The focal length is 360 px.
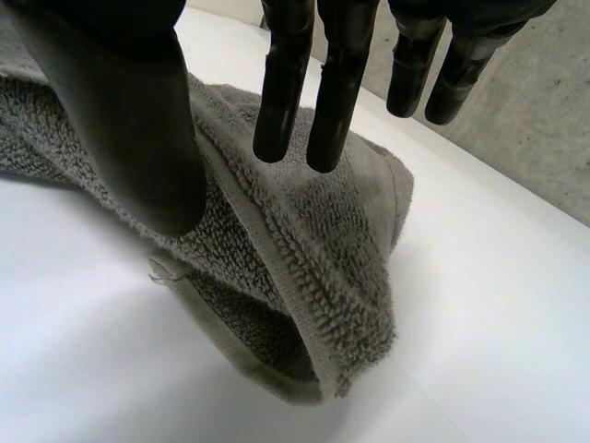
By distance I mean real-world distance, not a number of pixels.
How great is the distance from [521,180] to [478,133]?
10.6 centimetres

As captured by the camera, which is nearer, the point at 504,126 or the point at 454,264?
the point at 454,264

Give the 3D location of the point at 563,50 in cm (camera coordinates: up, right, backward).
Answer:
(24.8, 40.1, -53.1)

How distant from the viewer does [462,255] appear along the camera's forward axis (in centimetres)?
37.6

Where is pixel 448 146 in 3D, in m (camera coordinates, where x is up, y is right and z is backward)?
(0.125, 0.271, -0.625)

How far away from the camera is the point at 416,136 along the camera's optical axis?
610mm

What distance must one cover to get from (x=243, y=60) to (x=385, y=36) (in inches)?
11.81

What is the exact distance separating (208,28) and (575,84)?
62.8 centimetres

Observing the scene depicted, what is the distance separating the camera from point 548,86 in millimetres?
549

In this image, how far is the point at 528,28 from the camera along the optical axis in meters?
0.557

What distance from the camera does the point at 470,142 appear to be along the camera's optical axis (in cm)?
63.7

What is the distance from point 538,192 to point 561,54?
205 millimetres

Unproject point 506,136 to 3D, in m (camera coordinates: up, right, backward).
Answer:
(0.136, 0.356, -0.597)

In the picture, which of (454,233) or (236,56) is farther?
(236,56)

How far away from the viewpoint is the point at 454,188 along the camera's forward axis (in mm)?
493

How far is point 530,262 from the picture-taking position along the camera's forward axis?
408 millimetres

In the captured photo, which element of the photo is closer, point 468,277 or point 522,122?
point 468,277

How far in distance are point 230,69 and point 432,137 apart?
0.361 meters

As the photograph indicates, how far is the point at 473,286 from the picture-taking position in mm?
342

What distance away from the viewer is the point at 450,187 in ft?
1.612

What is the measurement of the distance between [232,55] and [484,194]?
1.498 ft
